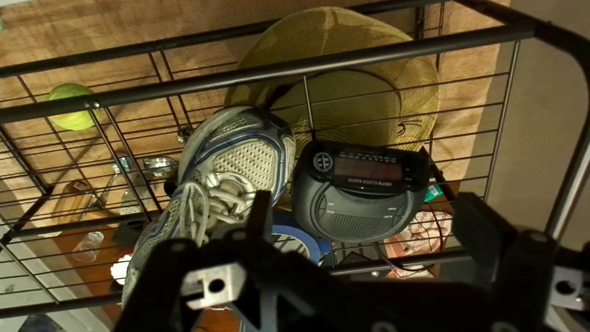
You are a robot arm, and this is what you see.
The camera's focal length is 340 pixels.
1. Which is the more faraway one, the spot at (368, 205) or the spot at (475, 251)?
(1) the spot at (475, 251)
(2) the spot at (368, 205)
2
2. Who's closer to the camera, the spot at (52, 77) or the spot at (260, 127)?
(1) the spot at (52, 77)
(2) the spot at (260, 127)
2
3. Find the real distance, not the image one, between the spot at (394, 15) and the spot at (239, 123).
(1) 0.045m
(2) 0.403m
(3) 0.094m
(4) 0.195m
2
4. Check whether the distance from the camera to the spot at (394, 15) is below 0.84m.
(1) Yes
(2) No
1
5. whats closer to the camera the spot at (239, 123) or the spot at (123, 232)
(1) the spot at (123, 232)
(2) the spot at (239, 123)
2
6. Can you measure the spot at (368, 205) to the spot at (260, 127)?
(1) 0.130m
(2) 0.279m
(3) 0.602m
1
